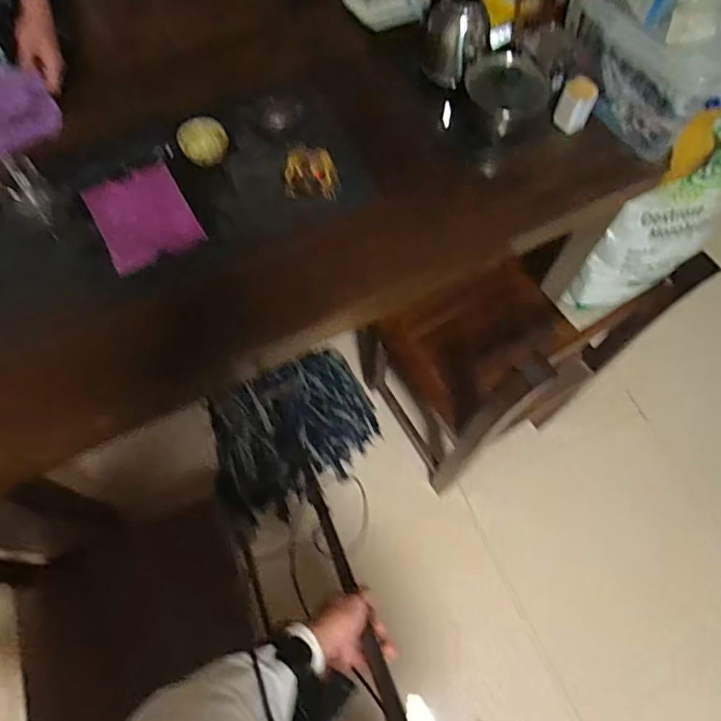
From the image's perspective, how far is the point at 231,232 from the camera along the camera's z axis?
3.143 ft

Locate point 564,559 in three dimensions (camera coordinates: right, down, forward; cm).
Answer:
(60.5, 59.0, 160.0)

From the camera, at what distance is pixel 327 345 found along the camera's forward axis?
1573 mm

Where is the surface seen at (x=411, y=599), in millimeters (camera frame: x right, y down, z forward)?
(136, 637, 1441)

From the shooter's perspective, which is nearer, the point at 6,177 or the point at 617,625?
the point at 6,177

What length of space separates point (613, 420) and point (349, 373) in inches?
30.60

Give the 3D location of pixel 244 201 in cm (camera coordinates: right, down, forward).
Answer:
(-20.8, -28.4, 96.8)

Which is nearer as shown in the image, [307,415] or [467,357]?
[467,357]

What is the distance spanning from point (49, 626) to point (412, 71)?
1.242 metres

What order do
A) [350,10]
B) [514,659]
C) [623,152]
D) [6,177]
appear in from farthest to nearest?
1. [514,659]
2. [350,10]
3. [623,152]
4. [6,177]

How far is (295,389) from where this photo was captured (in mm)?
1446

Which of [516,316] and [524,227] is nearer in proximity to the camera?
[524,227]

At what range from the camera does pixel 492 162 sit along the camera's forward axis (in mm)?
1070

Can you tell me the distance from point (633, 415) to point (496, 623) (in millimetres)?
696

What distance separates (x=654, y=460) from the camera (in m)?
1.588

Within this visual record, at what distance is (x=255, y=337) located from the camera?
0.997 metres

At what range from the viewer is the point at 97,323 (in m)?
0.899

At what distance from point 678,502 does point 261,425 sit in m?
1.185

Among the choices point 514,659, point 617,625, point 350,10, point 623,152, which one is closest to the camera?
point 623,152

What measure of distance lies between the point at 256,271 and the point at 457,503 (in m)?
0.828

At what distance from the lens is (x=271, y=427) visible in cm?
143.4

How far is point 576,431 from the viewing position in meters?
1.603

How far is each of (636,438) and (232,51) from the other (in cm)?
148.4
